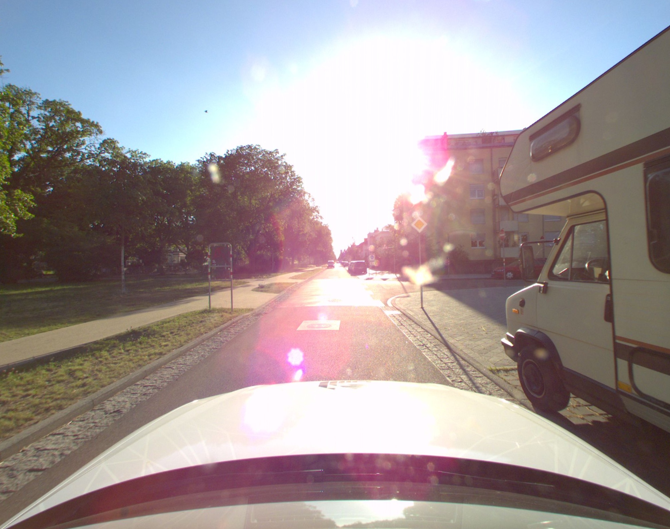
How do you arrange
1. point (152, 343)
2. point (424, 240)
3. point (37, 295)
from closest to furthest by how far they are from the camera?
1. point (152, 343)
2. point (37, 295)
3. point (424, 240)

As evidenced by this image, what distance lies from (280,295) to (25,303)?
9249 mm

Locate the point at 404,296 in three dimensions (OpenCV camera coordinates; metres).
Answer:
(3.05, 1.40, 14.15)

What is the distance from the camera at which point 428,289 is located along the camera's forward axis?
17.0 meters

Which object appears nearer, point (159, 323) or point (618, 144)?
point (618, 144)

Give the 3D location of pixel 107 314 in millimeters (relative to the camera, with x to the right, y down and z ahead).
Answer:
(-6725, 1464, 9700)

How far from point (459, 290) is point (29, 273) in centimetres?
3040

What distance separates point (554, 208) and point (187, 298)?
1387cm

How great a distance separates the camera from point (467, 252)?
3539 centimetres

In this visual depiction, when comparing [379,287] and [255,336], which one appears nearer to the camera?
[255,336]

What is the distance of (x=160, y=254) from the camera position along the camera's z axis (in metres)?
51.9

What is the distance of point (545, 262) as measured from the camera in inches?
126

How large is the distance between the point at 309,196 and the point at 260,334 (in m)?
28.4

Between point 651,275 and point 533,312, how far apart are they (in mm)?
1454

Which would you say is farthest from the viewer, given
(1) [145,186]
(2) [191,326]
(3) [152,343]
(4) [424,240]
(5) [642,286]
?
(4) [424,240]

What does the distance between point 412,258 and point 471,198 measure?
31.9 ft

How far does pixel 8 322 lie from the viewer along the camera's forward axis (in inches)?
306

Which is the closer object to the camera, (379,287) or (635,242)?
(635,242)

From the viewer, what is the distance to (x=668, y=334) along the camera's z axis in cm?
181

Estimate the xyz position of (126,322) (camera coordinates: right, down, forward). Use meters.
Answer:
(-5.43, 1.48, 8.53)

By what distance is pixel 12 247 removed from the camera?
23480 mm

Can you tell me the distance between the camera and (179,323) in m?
8.49

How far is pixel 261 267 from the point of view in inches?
1688
